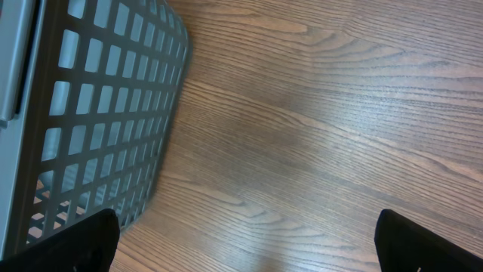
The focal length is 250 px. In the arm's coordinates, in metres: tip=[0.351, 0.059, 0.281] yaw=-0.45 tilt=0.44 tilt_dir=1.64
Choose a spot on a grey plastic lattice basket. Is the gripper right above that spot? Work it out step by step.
Grey plastic lattice basket: pixel (104, 54)
Going straight down, the gripper lands at: (284, 144)
Offset right in the image ≈ -0.138 m
Offset up in the image ≈ 0.092 m
Image right, in the arm's axes = (cos(yaw), sin(yaw)) = (cos(-0.45), sin(-0.45)) = (0.900, -0.435)
Image up, in the arm's axes = (-sin(yaw), cos(yaw)) = (0.435, 0.900)
Move = offset right * image right + offset up * image up = -0.138 * (0.900, -0.435) + 0.092 * (0.435, 0.900) = (-0.084, 0.143) m
New position = tip + move = (0.351, 0.059) + (-0.084, 0.143) = (0.267, 0.202) m
Length of the move = sqrt((-0.084)^2 + 0.143^2) = 0.166 m
Lined up (within 0.02 m)? 0.166 >= 0.02, so no
